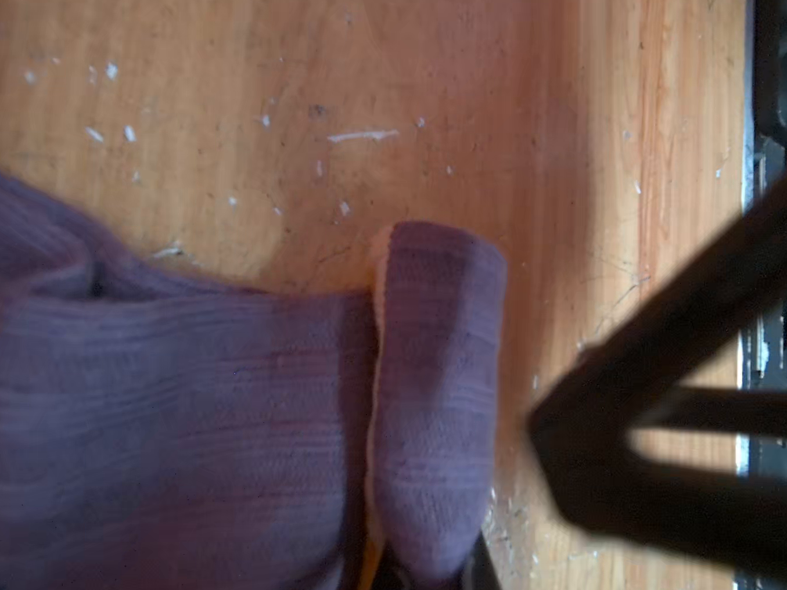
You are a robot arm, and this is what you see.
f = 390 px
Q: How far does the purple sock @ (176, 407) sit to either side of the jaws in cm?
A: Left 5.1cm.
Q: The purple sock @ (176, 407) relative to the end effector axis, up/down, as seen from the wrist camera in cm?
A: Up 3.6cm.
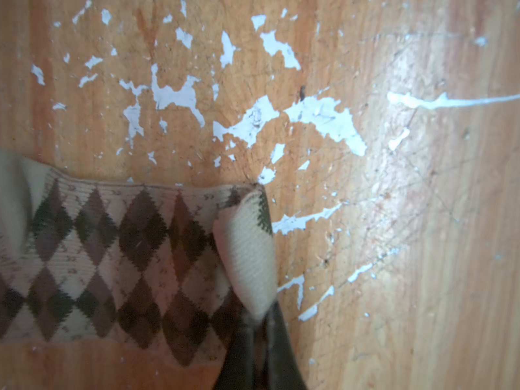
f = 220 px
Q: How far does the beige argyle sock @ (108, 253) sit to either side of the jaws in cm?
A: Left 7.8cm.
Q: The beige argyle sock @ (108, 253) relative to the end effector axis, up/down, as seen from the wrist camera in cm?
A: Up 0.6cm.
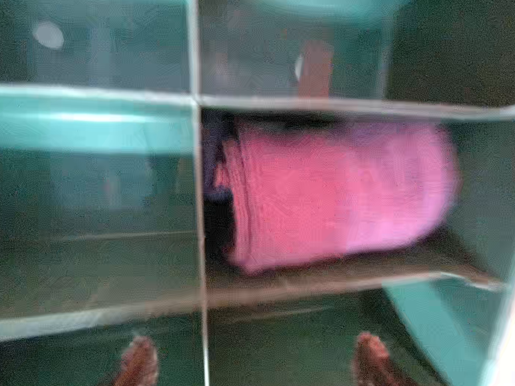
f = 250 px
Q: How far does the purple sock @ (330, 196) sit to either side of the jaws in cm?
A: Right 2.8cm.
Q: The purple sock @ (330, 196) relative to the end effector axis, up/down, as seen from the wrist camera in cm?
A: Up 5.1cm.
